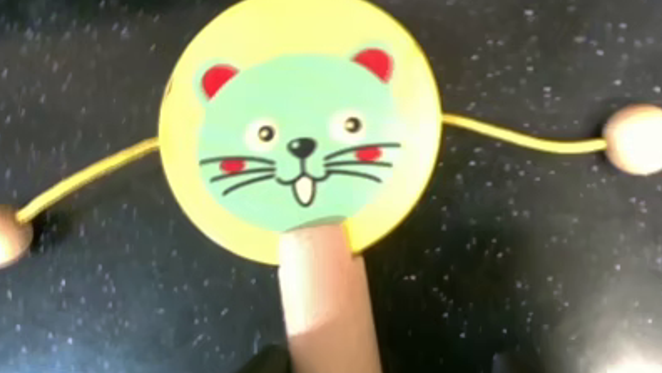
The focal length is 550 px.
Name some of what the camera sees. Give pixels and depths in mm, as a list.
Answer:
- rattle drum (303, 117): 103 mm

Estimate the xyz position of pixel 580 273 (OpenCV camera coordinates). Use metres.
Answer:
(0.049, 0.017, 0.102)

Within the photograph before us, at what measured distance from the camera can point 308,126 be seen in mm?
102

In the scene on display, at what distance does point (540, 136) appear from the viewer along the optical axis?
104 millimetres

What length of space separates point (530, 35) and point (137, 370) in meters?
0.11

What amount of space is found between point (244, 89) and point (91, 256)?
49 millimetres

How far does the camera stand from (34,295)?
0.12m

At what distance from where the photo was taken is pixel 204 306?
115 millimetres

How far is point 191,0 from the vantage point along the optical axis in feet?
0.39

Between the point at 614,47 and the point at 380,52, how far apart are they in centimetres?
4.7

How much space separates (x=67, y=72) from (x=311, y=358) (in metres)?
0.08

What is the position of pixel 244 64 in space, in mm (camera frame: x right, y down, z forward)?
(-16, -23, 106)

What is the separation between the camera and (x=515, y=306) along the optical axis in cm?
10.5

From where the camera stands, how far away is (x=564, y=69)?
0.339 feet

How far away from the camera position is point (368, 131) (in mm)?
100
